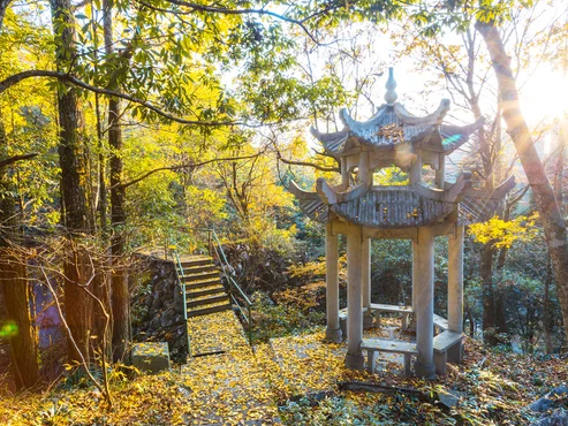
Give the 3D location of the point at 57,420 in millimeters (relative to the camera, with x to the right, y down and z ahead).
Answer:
(-2644, 2422, 3766)

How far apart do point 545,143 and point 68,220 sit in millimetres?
13028

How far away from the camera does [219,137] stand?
353 inches

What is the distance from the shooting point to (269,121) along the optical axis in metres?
5.23

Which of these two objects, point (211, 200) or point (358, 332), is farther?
point (211, 200)

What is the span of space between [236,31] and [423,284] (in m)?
5.12

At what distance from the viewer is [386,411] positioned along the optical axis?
16.0ft

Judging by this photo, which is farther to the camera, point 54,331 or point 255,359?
point 54,331

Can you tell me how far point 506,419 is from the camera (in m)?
4.45

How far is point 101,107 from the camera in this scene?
757cm

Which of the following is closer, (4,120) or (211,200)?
(4,120)

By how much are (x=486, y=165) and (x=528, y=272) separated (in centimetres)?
586

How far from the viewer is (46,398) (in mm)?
4572

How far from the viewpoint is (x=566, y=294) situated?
4424 millimetres

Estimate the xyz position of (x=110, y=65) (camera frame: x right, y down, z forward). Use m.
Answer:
(-1.63, -1.38, 3.05)

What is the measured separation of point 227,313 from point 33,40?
7.39 meters

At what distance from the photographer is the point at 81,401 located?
14.8 feet

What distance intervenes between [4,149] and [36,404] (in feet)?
12.4

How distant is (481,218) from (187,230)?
25.7 feet

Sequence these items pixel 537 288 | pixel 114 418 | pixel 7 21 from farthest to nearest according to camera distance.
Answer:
pixel 537 288 > pixel 7 21 > pixel 114 418

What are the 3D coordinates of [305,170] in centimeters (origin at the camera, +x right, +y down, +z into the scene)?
(144, -278, 2162)

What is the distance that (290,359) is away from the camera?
6651 mm

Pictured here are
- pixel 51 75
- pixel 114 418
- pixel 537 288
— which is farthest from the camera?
pixel 537 288
